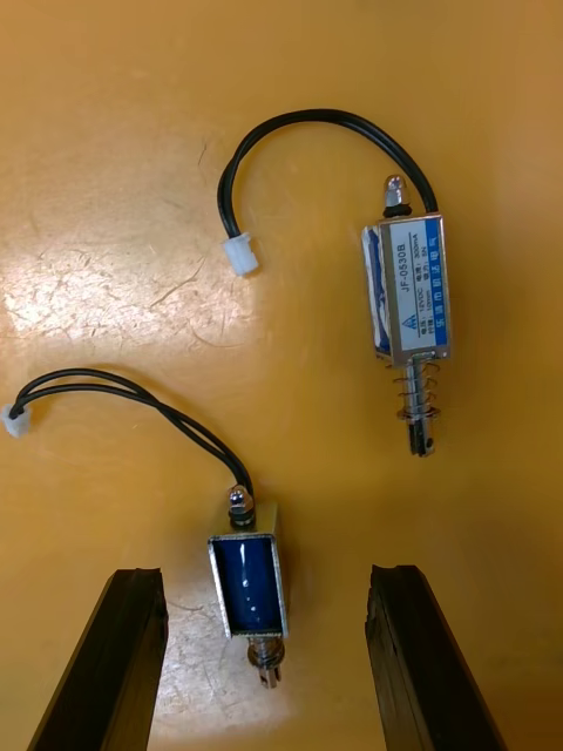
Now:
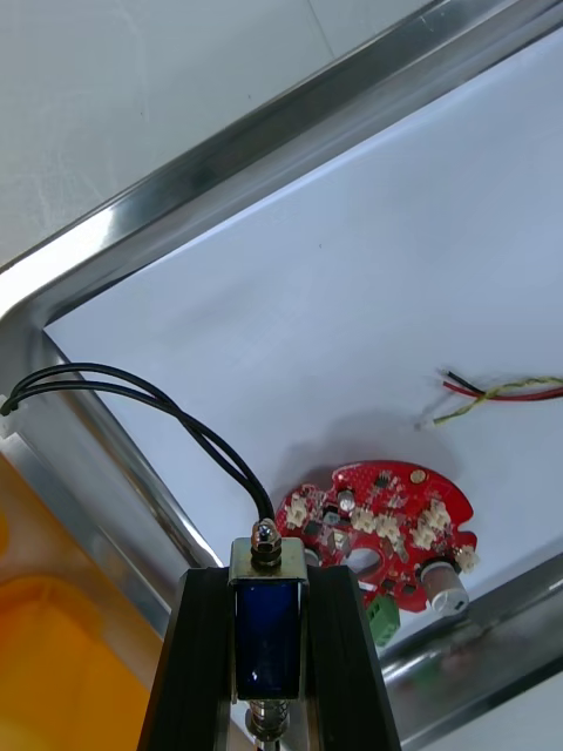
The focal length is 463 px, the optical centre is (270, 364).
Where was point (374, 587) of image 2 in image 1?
out of view
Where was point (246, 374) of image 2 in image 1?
out of view
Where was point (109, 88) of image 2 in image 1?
out of view
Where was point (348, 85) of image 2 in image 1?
out of view
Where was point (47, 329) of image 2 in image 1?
out of view
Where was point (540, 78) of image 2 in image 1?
out of view
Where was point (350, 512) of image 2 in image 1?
out of view
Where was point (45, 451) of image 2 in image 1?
out of view
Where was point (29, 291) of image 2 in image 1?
out of view
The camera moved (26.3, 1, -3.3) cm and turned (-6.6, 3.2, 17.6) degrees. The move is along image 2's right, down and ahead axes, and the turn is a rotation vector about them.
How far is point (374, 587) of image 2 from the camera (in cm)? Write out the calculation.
Same point in image 1: out of view, so can't triangulate
Depth by eye ~ 20.7 cm
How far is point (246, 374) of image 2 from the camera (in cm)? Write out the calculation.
Same point in image 1: out of view, so can't triangulate
Depth by eye ~ 18.0 cm
